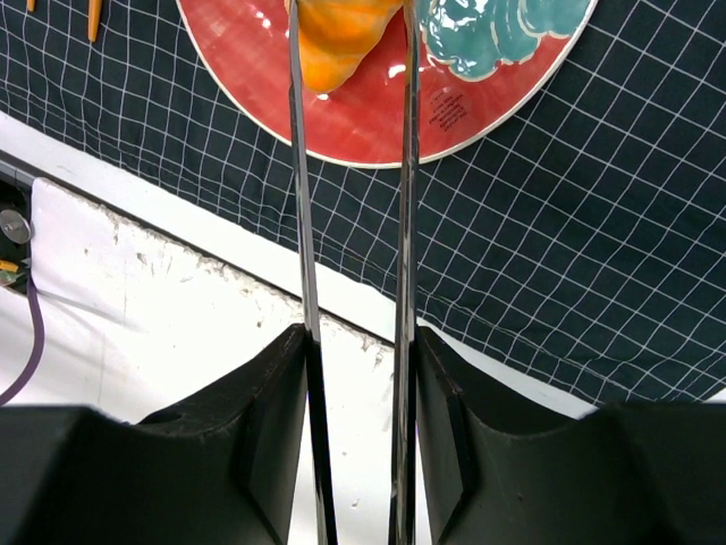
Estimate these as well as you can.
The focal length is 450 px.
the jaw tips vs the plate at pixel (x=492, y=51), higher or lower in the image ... lower
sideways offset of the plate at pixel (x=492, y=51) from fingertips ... right: 7 cm
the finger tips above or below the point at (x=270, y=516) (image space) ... above
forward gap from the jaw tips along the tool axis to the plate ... 15 cm
